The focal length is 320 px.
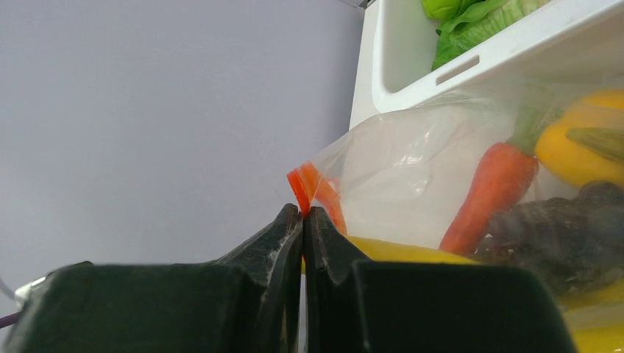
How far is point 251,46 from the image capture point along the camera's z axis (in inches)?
24.83

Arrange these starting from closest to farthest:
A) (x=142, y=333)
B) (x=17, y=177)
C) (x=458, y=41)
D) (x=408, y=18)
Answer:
(x=142, y=333), (x=458, y=41), (x=408, y=18), (x=17, y=177)

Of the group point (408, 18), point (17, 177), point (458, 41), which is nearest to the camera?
point (458, 41)

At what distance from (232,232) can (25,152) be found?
1.167ft

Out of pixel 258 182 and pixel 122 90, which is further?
pixel 258 182

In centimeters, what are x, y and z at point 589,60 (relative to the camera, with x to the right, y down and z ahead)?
(19.9, -8.2, 22.4)

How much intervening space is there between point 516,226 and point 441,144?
0.085 meters

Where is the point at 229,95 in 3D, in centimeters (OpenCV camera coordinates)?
(-15.6, -15.4, 61.6)

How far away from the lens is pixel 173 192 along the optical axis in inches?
22.88

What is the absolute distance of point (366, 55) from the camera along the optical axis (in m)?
0.657

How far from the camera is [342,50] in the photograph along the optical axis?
2.328 ft

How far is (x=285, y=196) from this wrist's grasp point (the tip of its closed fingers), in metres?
0.517

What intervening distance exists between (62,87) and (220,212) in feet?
1.083

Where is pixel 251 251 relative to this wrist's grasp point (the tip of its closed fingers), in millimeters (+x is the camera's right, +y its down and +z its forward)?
(-14, 3, -59)

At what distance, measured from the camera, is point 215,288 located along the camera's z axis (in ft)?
0.115

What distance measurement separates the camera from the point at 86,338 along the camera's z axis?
2.9 centimetres

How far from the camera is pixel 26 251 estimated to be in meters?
0.503

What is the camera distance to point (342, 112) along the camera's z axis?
71.0 centimetres

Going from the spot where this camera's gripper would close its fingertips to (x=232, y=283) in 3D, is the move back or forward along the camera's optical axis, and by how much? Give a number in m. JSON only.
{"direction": "back", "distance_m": 0.112}

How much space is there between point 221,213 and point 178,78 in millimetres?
264

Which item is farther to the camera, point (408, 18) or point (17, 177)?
point (17, 177)

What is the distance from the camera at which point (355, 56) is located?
72.1 cm

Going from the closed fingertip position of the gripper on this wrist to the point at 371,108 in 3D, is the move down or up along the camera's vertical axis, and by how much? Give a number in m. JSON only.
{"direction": "up", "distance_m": 0.144}

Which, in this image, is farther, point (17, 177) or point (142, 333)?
point (17, 177)

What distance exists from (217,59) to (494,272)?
0.647 metres

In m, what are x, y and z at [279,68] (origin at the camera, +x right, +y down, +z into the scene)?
(-0.061, -0.221, 0.655)

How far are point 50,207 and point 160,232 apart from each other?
0.172 m
